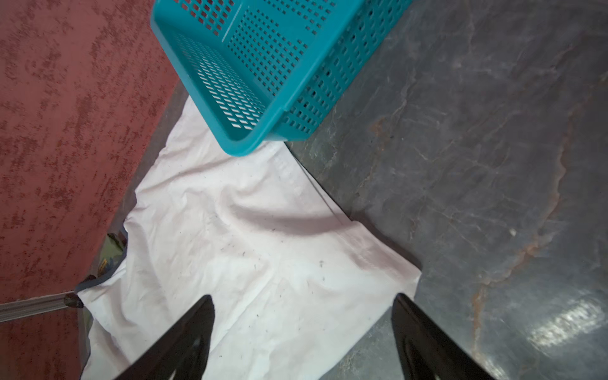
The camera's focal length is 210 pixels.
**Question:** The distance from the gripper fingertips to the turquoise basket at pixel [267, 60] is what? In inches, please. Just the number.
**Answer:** 12.7

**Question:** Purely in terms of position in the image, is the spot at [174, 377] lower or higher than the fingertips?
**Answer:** lower

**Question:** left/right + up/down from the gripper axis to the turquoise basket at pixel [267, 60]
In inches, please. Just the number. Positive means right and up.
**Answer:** -1.8, 4.0

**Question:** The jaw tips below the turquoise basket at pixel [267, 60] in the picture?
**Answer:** yes

